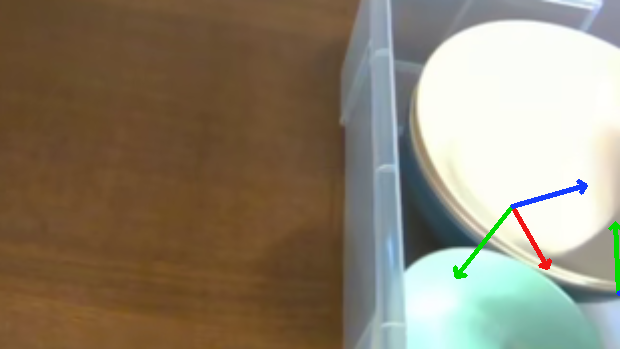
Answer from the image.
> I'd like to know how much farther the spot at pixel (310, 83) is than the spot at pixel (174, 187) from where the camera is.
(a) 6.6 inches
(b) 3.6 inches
(b)
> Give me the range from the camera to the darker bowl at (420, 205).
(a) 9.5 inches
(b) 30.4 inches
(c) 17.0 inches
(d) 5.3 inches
(c)
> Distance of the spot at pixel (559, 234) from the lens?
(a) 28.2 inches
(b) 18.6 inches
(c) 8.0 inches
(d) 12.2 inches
(b)
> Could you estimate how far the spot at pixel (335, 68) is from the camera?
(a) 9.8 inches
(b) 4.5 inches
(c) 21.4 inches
(c)
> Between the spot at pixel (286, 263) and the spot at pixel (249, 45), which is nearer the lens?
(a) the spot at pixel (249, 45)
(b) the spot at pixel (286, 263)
(b)
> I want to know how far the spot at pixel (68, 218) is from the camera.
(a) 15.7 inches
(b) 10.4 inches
(a)
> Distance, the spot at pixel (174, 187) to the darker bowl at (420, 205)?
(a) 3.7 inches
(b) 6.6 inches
(b)
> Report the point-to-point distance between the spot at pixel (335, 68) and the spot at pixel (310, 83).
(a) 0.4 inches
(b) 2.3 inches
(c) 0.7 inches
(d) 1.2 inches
(d)
